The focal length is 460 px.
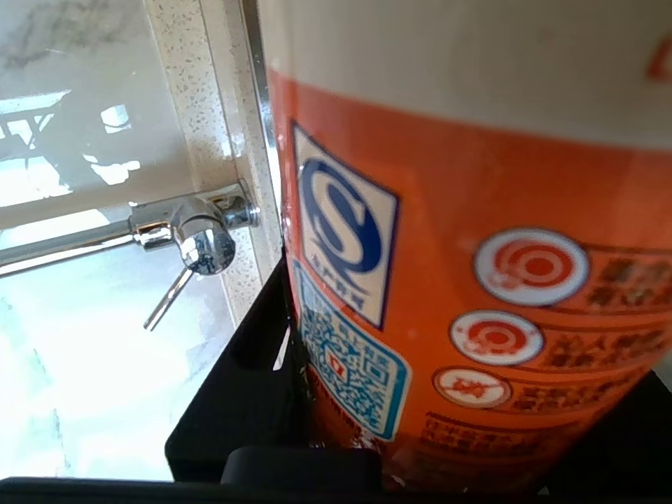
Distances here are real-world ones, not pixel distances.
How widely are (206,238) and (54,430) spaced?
14.22 inches

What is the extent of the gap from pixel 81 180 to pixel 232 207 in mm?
146

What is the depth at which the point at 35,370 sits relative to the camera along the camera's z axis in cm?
52.8

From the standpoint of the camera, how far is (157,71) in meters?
0.440

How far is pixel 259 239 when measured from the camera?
21.24 inches

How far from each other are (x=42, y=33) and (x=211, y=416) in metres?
0.450

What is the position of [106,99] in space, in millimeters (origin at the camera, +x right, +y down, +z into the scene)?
(-209, -140, 436)

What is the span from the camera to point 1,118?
416 mm

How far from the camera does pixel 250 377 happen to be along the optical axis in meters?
0.077

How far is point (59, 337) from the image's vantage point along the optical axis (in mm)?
523

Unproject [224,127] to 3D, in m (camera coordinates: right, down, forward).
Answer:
(-0.113, -0.128, 0.479)

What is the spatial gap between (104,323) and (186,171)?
0.203m

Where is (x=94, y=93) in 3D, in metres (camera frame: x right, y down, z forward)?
(-0.217, -0.143, 0.432)

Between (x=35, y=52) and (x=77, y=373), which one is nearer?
(x=35, y=52)

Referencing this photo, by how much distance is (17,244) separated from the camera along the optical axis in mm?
465

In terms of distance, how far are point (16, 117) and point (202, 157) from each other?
15.5 cm

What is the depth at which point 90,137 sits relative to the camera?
1.460 ft

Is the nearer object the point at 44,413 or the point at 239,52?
the point at 239,52

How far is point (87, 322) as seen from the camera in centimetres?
52.8

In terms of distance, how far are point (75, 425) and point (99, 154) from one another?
1.124ft

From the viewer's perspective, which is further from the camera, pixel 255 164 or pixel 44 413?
pixel 44 413
